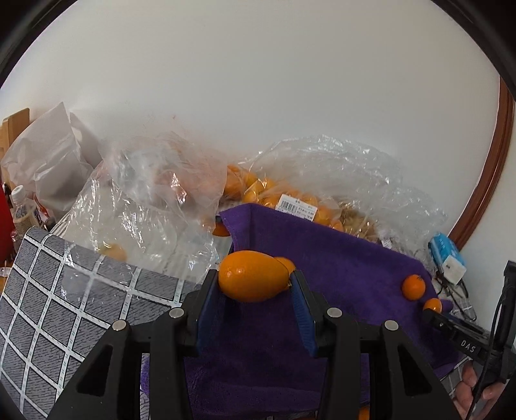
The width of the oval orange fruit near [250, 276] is 4.0cm.
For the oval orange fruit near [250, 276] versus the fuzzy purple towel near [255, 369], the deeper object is the fuzzy purple towel.
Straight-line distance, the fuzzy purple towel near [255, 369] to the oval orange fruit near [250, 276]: 8.5cm.
